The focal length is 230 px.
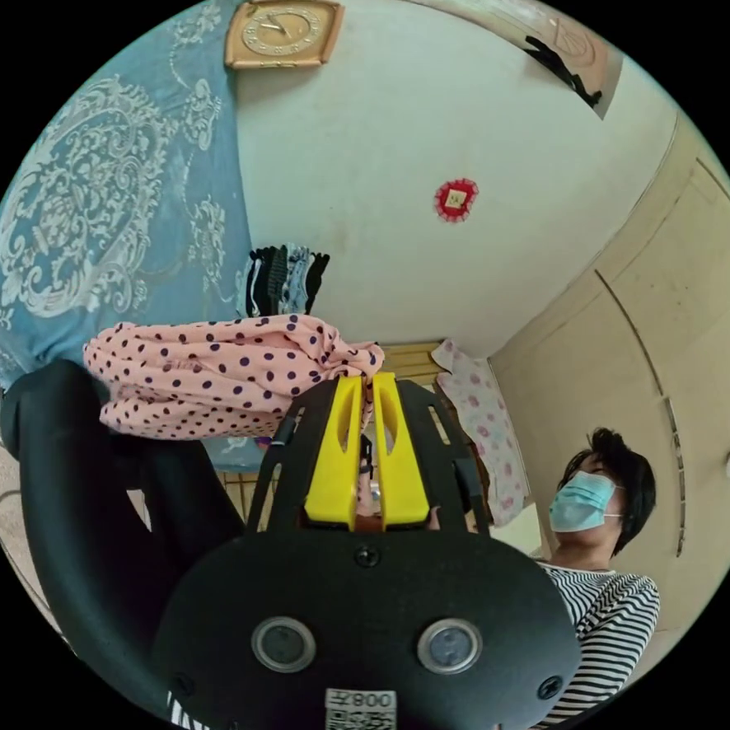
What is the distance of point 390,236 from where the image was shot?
1.507m

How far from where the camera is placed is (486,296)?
2260 mm

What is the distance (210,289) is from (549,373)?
355.1 cm

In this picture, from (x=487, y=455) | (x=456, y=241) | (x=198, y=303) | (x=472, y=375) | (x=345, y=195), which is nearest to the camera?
(x=198, y=303)

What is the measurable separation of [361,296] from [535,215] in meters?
1.681

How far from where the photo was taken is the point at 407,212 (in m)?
1.354

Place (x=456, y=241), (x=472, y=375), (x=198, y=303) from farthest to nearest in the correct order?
(x=472, y=375) → (x=456, y=241) → (x=198, y=303)

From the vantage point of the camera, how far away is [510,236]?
1.570 m

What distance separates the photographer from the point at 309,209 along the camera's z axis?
1218mm

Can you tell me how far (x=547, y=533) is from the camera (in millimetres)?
1961

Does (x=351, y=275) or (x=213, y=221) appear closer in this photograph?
(x=213, y=221)

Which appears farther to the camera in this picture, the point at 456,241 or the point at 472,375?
the point at 472,375

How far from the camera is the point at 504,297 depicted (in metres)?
2.321

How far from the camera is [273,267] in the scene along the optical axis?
1208 mm

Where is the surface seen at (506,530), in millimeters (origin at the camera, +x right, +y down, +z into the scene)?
(1615, 1839, 1907)

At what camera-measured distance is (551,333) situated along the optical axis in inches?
99.72

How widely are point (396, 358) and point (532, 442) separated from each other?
2261 millimetres

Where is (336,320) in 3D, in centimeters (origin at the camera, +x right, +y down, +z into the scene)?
(-27.7, -43.3, 224.3)

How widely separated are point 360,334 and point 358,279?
0.787 m

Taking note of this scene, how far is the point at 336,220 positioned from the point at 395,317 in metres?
1.242

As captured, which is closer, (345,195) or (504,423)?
(345,195)

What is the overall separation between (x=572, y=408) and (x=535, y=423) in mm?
628

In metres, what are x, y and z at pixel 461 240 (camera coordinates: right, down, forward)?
(0.757, -0.987, 1.603)
